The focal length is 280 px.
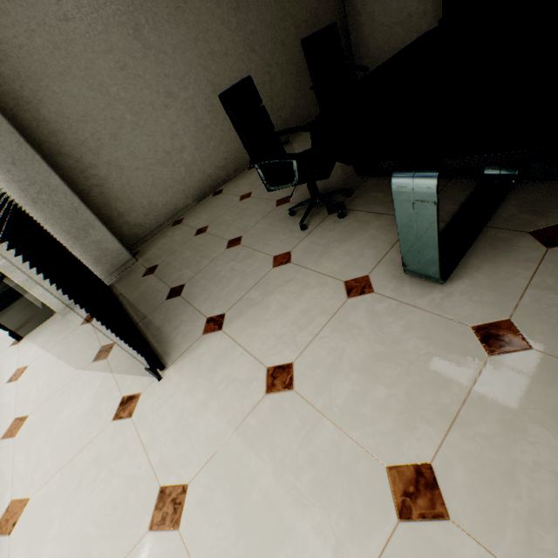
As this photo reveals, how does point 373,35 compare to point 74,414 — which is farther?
point 373,35

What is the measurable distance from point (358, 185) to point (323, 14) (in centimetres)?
400

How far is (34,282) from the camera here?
2898 millimetres

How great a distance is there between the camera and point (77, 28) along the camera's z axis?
2.86m

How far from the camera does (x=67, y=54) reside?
9.41 feet

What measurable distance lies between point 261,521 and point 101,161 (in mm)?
3802

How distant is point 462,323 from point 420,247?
0.42m

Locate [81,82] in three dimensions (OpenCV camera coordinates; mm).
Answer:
(-2119, -2110, 2994)

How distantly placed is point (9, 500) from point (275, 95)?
536 cm

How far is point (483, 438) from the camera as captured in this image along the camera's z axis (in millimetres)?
1022

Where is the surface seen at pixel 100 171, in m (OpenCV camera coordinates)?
(-2.12, -1.28, 3.32)

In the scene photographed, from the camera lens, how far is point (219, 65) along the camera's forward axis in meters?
3.84

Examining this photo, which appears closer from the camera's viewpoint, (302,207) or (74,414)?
(74,414)

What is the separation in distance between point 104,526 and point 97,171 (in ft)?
11.2

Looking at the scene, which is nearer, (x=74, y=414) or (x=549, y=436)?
(x=549, y=436)

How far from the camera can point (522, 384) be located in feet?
3.59

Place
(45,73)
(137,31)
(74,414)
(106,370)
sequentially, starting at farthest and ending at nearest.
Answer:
(137,31)
(45,73)
(106,370)
(74,414)

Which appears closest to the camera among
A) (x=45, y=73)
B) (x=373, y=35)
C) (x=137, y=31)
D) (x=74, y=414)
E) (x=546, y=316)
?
(x=546, y=316)

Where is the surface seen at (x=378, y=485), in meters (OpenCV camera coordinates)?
(0.37, 0.77, 1.04)

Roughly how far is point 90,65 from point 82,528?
13.2ft

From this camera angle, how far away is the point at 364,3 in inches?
183

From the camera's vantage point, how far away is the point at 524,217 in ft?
5.50

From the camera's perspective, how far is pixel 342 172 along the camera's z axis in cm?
307
